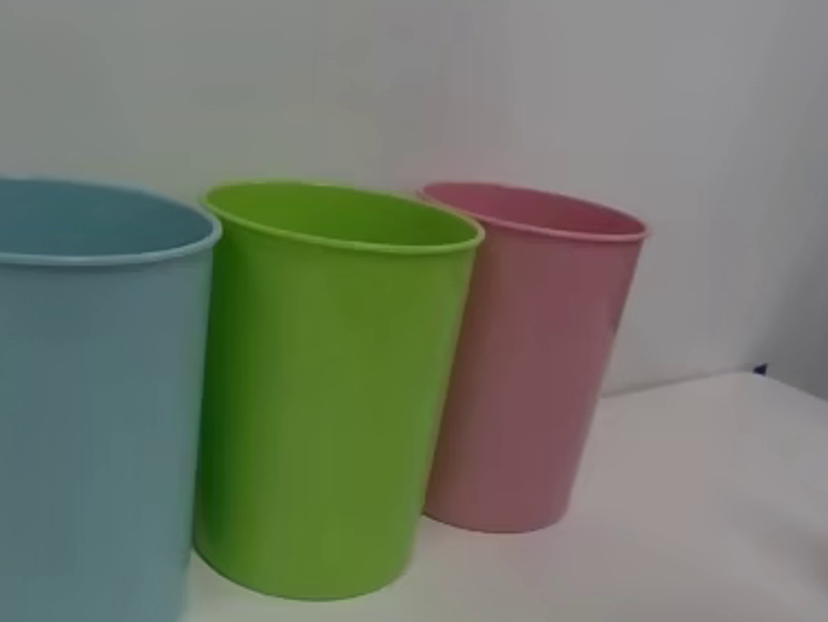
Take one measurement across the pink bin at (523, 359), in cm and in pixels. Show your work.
True size ≈ 26.0 cm
Edge pixels: (532, 191), (532, 530)
Size in the image = 530 - 191 = 339 px
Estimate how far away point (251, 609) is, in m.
0.520
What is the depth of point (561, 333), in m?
0.580
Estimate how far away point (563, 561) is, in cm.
61.7
